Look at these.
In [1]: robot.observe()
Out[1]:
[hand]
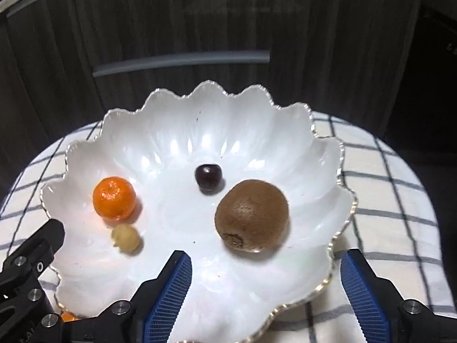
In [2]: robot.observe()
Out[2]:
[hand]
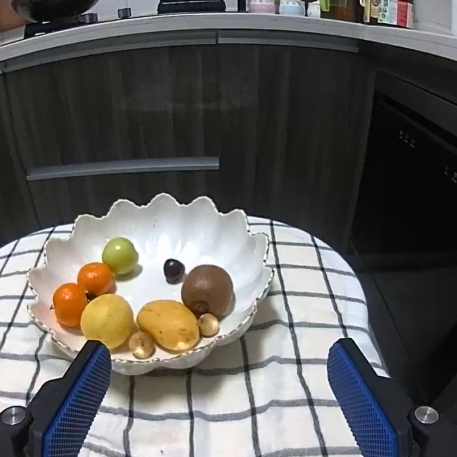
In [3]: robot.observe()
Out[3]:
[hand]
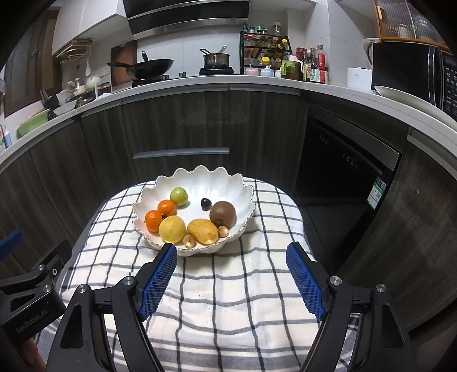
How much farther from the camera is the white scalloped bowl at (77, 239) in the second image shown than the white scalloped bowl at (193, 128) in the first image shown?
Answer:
0.141 meters
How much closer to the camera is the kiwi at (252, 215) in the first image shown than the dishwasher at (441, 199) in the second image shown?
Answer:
0.338 meters
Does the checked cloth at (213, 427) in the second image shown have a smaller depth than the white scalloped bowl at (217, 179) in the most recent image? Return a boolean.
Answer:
true
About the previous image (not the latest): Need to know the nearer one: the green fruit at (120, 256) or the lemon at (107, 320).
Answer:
the lemon
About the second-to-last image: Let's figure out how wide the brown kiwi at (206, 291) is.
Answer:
0.060 meters
